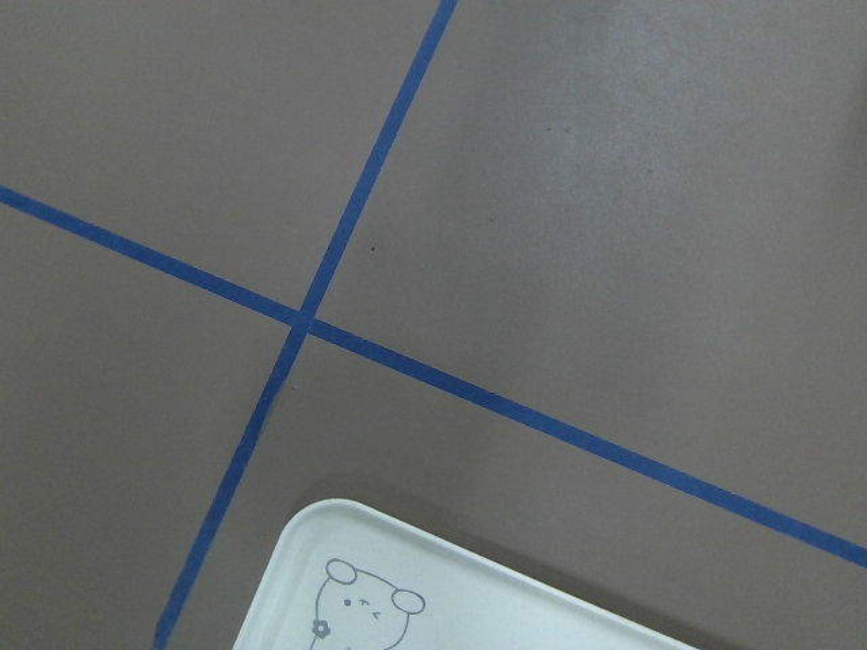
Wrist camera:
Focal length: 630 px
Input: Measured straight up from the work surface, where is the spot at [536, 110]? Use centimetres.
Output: 0.0 cm
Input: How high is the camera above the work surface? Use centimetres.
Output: 37.1 cm
